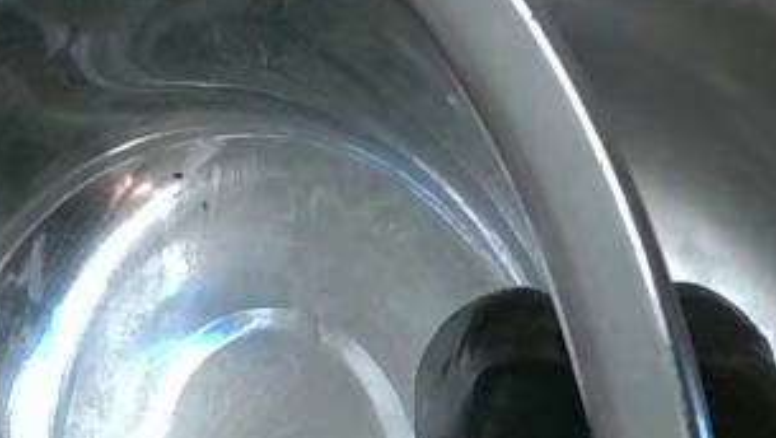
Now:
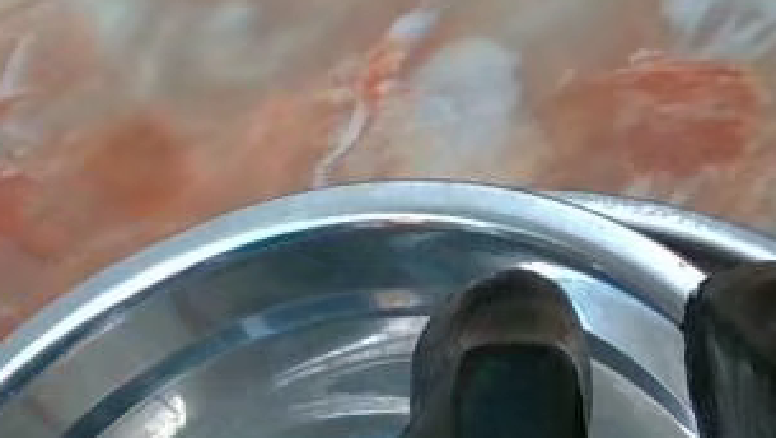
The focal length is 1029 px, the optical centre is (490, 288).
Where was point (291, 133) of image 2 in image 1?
out of view
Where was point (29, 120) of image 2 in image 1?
out of view
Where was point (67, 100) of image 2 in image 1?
out of view
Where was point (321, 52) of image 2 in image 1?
out of view
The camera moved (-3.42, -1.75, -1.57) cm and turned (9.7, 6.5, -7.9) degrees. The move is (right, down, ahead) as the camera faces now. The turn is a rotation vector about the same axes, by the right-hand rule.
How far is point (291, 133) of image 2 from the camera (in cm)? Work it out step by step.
Same point in image 1: out of view, so can't triangulate
Depth by eye ~ 26.4 cm
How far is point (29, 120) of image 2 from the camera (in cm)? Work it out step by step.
Same point in image 1: out of view, so can't triangulate
Depth by eye ~ 29.8 cm
